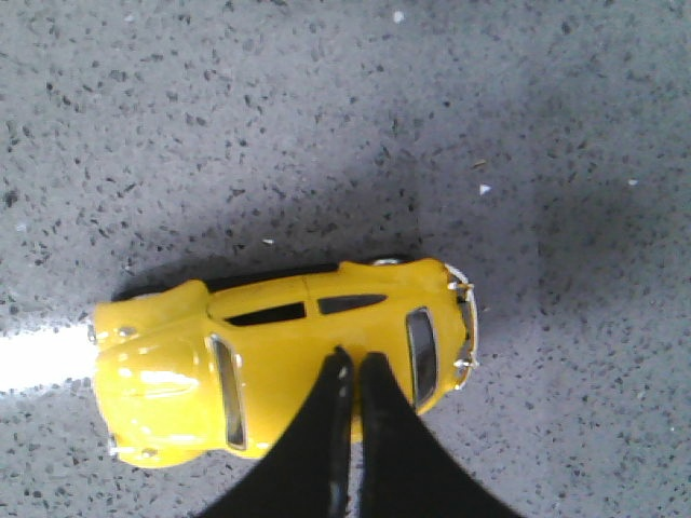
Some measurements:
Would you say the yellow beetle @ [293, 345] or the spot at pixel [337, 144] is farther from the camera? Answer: the spot at pixel [337, 144]
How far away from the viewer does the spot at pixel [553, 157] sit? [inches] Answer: 6.8 in
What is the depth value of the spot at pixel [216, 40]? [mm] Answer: 150 mm
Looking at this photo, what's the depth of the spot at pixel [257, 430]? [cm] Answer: 12.4 cm
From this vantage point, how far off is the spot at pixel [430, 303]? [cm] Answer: 13.7 cm
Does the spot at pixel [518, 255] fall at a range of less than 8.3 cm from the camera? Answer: nope
